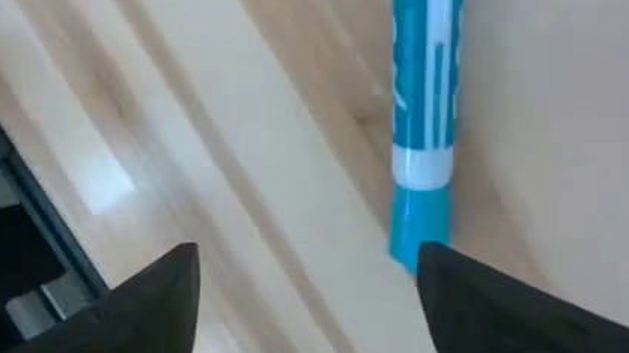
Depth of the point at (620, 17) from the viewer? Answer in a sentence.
The estimated depth of the point at (620, 17) from the camera is 0.125m.
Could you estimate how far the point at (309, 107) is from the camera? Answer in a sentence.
The range from the camera to the point at (309, 107) is 0.161m.
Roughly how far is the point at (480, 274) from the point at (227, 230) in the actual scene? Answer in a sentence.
Measured in 3D, the distance from the point at (480, 274) to the point at (227, 230) is 0.120m.
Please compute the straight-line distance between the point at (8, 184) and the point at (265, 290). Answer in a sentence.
The Euclidean distance from the point at (8, 184) to the point at (265, 290) measures 0.144m.
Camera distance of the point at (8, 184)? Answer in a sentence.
The point at (8, 184) lies at roughly 0.229m from the camera.
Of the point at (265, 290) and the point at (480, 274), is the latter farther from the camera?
No
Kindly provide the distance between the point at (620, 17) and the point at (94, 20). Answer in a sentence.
A straight line from the point at (620, 17) to the point at (94, 20) would be 0.169m long.
